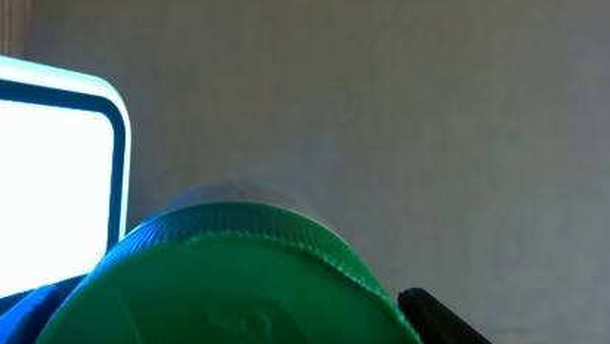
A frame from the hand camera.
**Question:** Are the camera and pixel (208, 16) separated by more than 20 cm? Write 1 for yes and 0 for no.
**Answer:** 1

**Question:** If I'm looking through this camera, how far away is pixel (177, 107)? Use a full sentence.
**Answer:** Pixel (177, 107) sits 26.1 cm from the camera.

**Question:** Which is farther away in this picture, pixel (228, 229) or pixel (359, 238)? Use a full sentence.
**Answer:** Checking pixel (228, 229) against pixel (359, 238), the farther from the camera turns out to be pixel (359, 238).

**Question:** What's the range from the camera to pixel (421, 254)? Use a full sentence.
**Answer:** Judging by eye, pixel (421, 254) is 24.8 cm from the camera.

